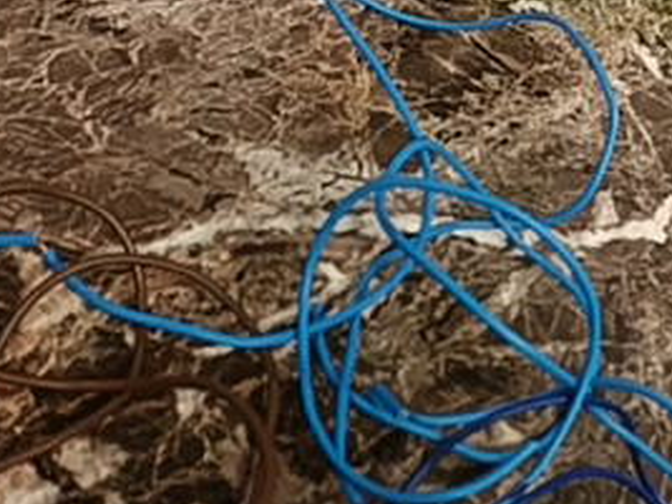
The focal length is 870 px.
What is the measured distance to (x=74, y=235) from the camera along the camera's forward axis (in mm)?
145

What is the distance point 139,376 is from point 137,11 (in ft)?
0.264

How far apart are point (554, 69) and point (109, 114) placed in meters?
0.126

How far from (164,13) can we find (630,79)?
0.140 m

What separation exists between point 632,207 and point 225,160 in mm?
111

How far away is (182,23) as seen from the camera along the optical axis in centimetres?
17.8

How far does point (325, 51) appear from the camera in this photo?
0.193 metres

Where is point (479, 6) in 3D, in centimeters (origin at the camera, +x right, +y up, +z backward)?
(3.8, 6.7, -22.8)

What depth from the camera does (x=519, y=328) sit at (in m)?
0.179

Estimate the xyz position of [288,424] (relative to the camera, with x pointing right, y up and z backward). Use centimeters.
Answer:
(-0.8, -2.9, -14.6)

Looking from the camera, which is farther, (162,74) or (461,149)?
(461,149)

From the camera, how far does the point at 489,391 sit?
0.168 metres

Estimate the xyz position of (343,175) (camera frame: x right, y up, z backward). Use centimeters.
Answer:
(0.1, 1.6, -17.8)

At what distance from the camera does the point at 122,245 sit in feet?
0.459

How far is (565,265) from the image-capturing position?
0.634 ft

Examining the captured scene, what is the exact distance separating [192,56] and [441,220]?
63 millimetres

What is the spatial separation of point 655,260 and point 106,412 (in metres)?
0.145

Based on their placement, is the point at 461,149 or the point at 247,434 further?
the point at 461,149

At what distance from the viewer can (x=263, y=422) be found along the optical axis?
0.143 metres

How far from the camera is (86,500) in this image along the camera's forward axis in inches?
4.92

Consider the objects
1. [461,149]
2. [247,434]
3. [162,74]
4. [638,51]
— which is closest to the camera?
[247,434]

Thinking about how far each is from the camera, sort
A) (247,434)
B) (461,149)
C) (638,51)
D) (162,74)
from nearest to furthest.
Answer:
1. (247,434)
2. (162,74)
3. (461,149)
4. (638,51)

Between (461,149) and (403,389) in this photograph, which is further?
(461,149)
